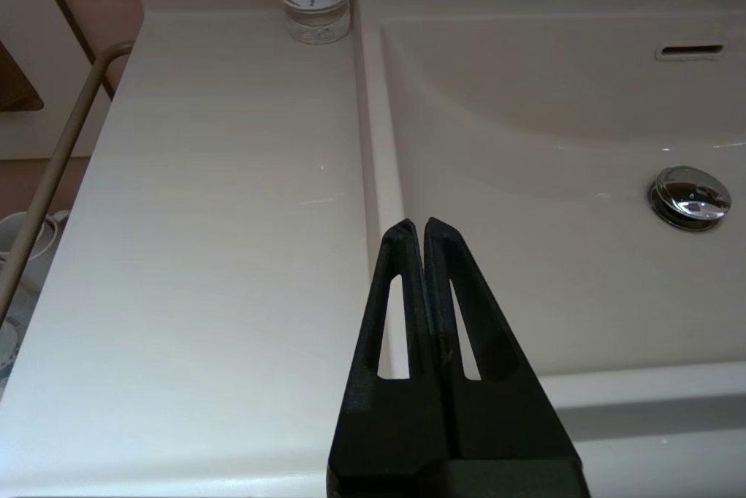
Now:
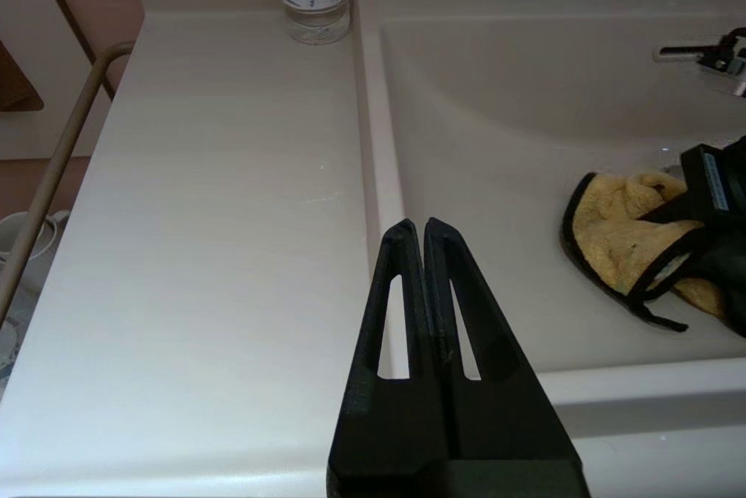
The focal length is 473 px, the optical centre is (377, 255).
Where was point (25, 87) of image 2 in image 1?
[25, 87]
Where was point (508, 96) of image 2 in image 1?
[509, 96]
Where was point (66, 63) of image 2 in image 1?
[66, 63]
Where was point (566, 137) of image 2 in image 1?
[567, 137]
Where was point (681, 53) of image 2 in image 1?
[684, 52]
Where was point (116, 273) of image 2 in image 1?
[115, 275]
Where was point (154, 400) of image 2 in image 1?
[153, 402]
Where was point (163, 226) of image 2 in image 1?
[162, 227]
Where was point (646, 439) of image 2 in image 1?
[647, 442]
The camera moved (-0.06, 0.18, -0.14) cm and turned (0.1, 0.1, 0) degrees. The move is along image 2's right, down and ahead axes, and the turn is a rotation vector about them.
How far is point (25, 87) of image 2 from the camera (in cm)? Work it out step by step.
In image 1: (25, 87)
Lens distortion: small
With the camera's turn undone = (25, 87) rotated by (-0.1, -0.1, 0) degrees = (24, 88)
Shift in x = 24 - 25 = -1 px, too small to triangulate
Estimated depth ≈ 55.0 cm
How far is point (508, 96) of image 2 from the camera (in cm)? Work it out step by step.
In image 1: (509, 96)
Lens distortion: small
With the camera's turn undone = (509, 96) rotated by (-0.1, -0.1, 0) degrees = (508, 97)
Shift in y = 97 - 96 = 1 px, too small to triangulate
Estimated depth ≈ 46.5 cm
